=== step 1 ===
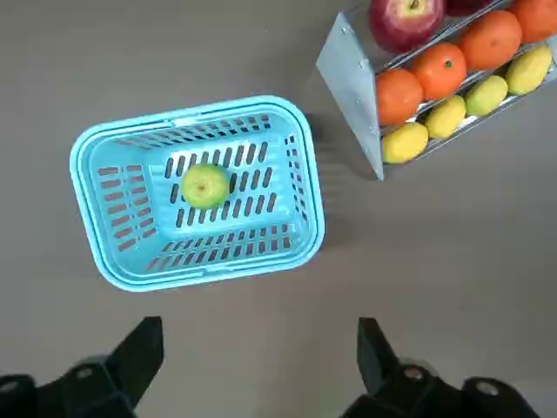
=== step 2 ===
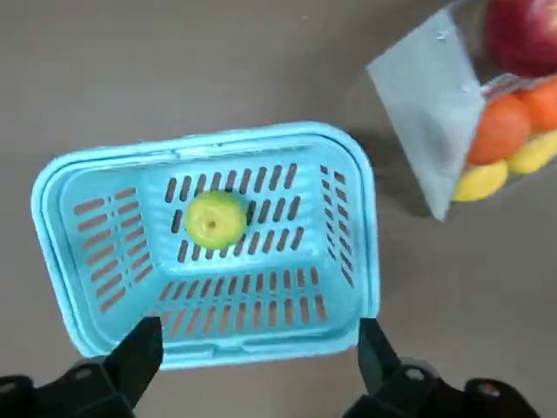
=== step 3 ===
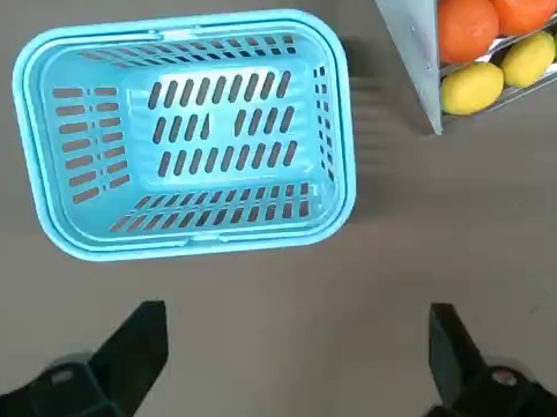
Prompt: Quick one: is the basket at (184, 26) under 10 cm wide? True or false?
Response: false

